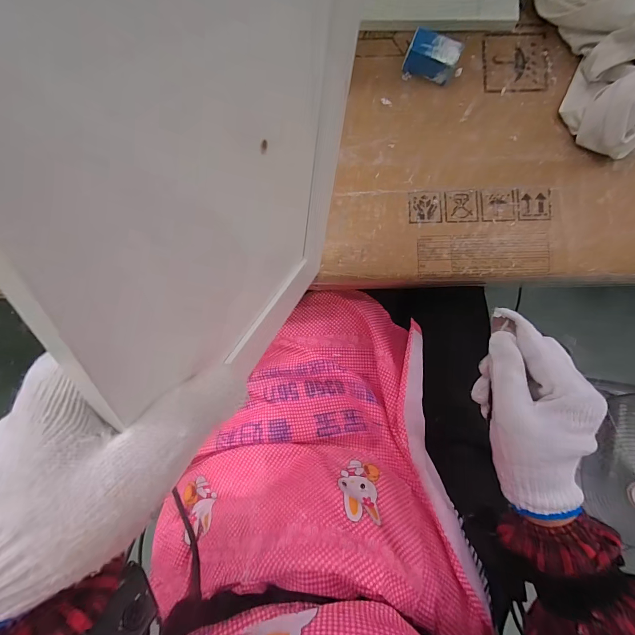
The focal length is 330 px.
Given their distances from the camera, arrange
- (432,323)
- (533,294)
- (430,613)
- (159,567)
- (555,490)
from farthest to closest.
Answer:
(533,294) > (432,323) > (159,567) > (430,613) > (555,490)

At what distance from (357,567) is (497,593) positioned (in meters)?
0.182

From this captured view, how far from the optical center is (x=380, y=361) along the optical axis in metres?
0.357

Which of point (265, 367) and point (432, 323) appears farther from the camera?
point (432, 323)

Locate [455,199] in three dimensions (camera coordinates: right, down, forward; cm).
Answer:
(13.7, -11.7, 32.7)

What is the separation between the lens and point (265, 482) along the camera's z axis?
323 mm

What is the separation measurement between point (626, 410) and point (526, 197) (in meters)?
1.109

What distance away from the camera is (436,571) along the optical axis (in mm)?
276

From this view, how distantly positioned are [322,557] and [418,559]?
8.9cm

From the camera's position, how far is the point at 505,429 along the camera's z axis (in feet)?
0.790

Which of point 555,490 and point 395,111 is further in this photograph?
point 395,111

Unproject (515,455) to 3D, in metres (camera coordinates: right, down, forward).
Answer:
(0.144, 0.100, 0.240)

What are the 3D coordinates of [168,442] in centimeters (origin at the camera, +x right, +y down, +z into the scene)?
(-5.6, 4.7, 12.3)

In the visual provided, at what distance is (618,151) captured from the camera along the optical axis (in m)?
0.305

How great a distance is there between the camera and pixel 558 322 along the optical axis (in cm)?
109.0

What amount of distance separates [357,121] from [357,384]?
0.266 metres

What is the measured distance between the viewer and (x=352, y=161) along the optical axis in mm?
328

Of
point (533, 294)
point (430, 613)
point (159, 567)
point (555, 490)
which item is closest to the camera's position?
point (555, 490)

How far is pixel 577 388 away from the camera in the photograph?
0.231 m

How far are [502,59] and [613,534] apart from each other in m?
0.421

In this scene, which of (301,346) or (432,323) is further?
(432,323)

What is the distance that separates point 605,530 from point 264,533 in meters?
0.253

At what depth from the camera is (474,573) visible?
288 millimetres
